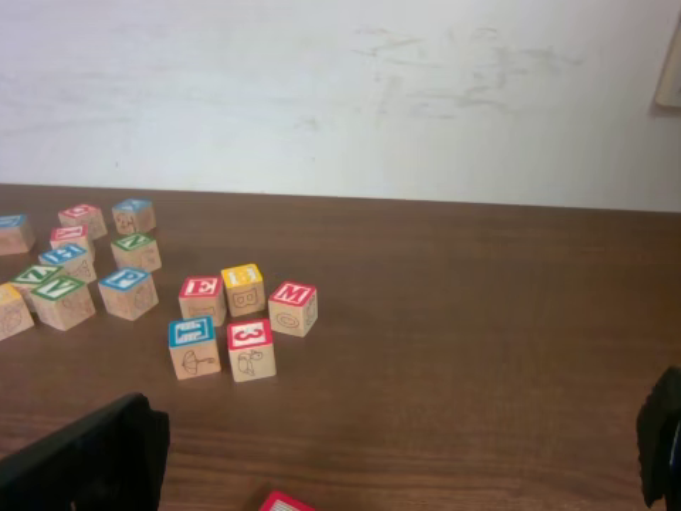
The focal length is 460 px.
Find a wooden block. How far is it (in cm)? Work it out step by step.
Location: (251, 355)
Edge pixels: (248, 322), (254, 377)
Apparent size = √((254 − 248)² + (377 − 322)²) = 55 px
Actual size ≈ 3.9 cm
Distance from the camera = focal length × actual size / apparent size = 460 × 3.9 / 55 = 32.6 cm
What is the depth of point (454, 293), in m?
0.441
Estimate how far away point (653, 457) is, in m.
0.088
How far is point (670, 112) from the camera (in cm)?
56.4
